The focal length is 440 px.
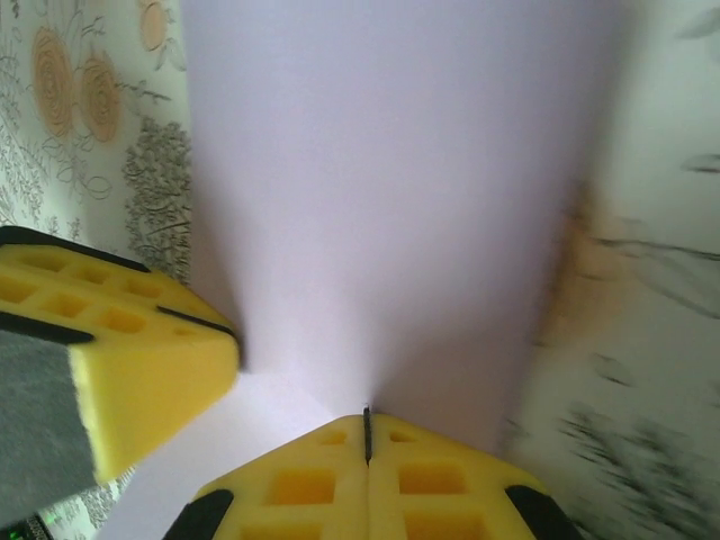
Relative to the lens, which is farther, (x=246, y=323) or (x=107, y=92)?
(x=107, y=92)

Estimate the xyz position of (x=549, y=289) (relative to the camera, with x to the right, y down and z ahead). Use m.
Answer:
(0.028, 0.003, 0.067)

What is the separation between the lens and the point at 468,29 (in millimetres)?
67

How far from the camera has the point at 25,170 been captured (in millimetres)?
206

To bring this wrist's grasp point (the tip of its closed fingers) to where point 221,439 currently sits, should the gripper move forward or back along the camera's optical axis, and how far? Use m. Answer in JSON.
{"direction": "forward", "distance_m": 0.045}

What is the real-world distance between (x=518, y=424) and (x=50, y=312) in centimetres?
10.0

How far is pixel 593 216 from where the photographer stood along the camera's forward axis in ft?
0.200

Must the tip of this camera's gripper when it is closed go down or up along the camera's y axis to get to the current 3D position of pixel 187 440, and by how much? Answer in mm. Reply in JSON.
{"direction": "down", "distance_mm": 24}

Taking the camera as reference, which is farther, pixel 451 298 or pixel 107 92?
pixel 107 92

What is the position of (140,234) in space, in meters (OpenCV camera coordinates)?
(-0.075, -0.012, 0.146)

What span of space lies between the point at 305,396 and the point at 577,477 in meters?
0.062

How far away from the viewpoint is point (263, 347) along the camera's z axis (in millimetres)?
114

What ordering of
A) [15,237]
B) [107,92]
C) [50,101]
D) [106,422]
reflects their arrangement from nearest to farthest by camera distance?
1. [106,422]
2. [15,237]
3. [107,92]
4. [50,101]

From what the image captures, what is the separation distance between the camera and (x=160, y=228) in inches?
5.37

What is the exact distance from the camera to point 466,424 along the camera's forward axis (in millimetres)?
80

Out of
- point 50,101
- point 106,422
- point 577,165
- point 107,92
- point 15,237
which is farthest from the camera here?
point 50,101

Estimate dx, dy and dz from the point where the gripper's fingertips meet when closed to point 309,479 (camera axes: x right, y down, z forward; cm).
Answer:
(-1.0, -0.2, -2.3)

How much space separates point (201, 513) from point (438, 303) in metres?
0.049

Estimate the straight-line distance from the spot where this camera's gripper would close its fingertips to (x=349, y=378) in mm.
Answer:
13

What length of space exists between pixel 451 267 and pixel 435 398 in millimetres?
26

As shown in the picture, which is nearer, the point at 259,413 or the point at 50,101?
the point at 259,413

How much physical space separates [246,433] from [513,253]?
0.096 meters

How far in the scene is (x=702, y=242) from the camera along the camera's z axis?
5.4cm

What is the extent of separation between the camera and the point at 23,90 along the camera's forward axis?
0.617ft

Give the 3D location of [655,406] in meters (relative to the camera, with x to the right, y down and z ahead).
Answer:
(0.041, 0.019, 0.060)

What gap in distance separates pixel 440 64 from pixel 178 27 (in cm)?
7.8

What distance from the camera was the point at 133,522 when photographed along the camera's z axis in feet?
0.674
